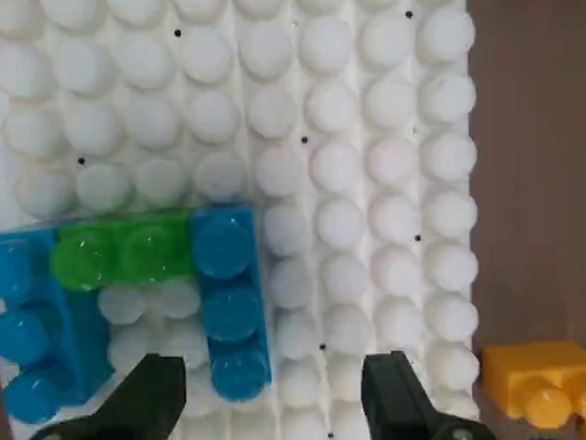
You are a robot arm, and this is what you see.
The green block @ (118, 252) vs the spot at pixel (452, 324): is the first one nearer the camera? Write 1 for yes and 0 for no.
1

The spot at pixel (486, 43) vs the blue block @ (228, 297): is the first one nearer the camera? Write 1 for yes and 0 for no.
0

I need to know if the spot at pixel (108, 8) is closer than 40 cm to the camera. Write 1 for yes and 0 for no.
1

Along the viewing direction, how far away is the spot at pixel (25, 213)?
Approximately 0.224 m

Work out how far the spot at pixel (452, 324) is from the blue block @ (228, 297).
Approximately 0.133 m

